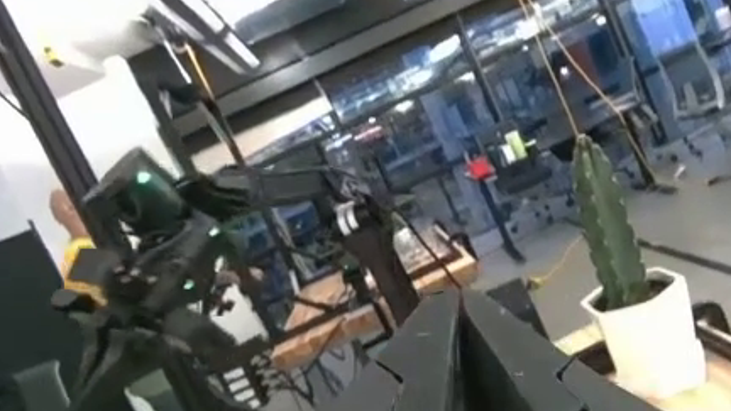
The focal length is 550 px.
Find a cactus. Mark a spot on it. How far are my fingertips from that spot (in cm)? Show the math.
Where the fingertips would meet: at (467, 316), depth ≈ 10.9 cm
Cactus: at (603, 208), depth ≈ 72.9 cm
Forward = object depth − fingertip depth = 72.9 − 10.9 = 62.0 cm
Right of the fingertips ≈ 24.0 cm
Down from the fingertips ≈ -3.7 cm
Distance = √(forward² + right² + down²) = √(62.0² + 24.0² + (-3.7)²) = 66.6 cm
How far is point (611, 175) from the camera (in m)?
0.731
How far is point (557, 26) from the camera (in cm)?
480.0
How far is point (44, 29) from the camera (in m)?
3.478
